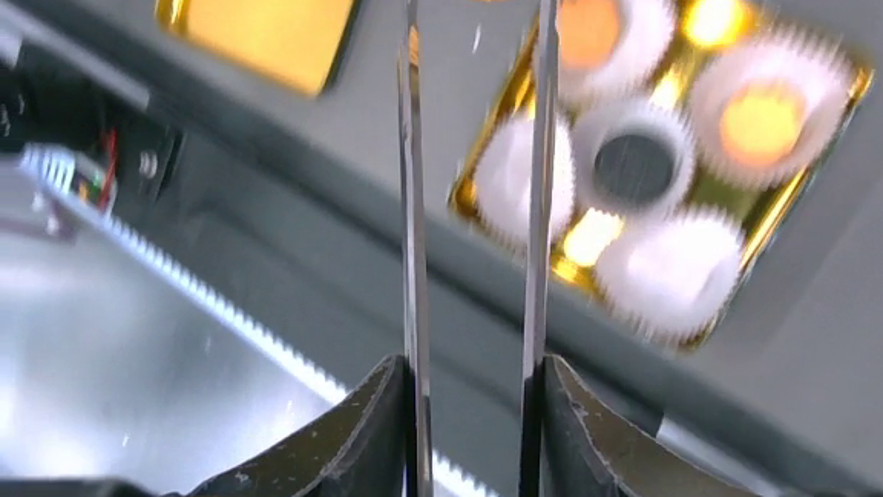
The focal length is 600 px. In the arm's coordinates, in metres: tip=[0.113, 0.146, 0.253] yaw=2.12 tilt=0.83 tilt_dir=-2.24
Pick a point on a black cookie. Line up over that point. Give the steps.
Black cookie: at (630, 163)
Going straight down, the gripper lands at: (608, 281)
Error right in the image ~ 0.009 m
Error up in the image ~ 0.068 m
Image right, in the arm's axes = (cos(yaw), sin(yaw)) = (cos(2.12), sin(2.12)) = (-0.522, 0.853)
Image up, in the arm's axes = (-sin(yaw), cos(yaw)) = (-0.853, -0.522)
Move = error right * image right + error up * image up = 0.009 * (-0.522, 0.853) + 0.068 * (-0.853, -0.522) = (-0.063, -0.028) m
Target = tip + move = (0.113, 0.146) + (-0.063, -0.028) = (0.050, 0.118) m
Distance to move = sqrt((-0.063)**2 + (-0.028)**2) = 0.069 m
Already lined up (within 0.02 m)? 0.069 >= 0.02, so no
